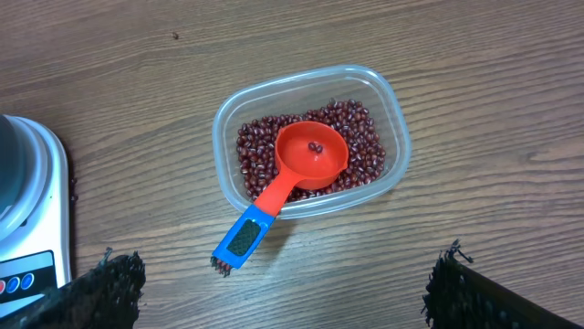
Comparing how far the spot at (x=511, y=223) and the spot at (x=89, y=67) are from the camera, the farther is the spot at (x=89, y=67).
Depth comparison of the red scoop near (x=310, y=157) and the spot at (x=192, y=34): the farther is the spot at (x=192, y=34).
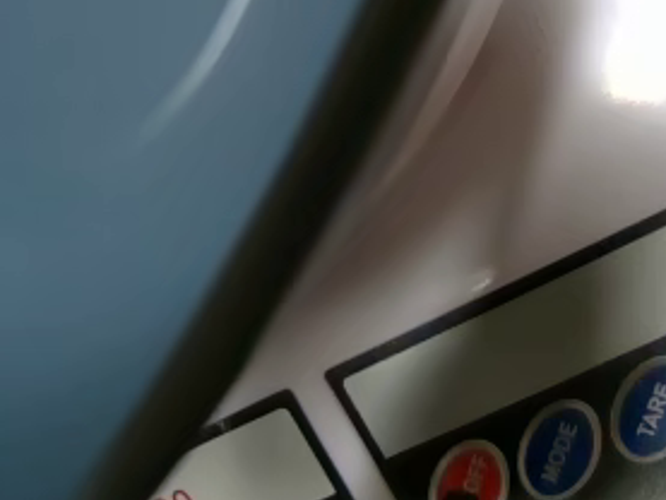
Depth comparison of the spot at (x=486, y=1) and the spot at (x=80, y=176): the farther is the spot at (x=80, y=176).
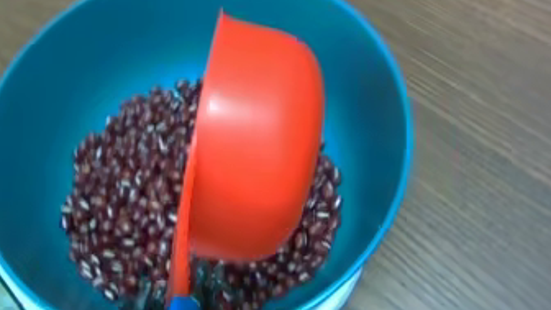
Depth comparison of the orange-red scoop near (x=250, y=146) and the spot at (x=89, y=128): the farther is the spot at (x=89, y=128).
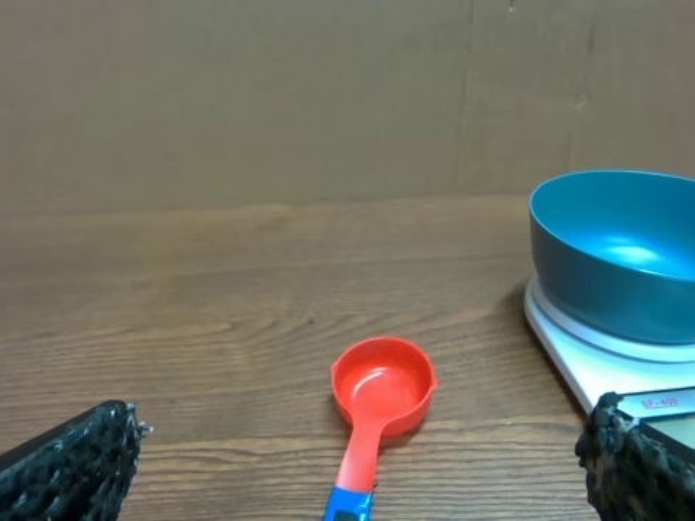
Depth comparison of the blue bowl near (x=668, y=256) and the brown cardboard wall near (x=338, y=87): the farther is the brown cardboard wall.
